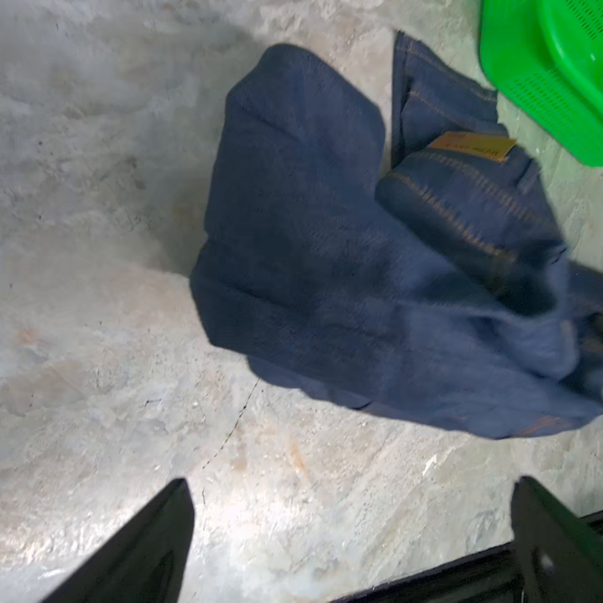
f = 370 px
> To put the denim at 398,294 dead centre, is aiming the camera a bit more to the left the correct fix?
no
> Facing the lens head-on, would the green perforated basket at 554,67 be off to your right or left?
left
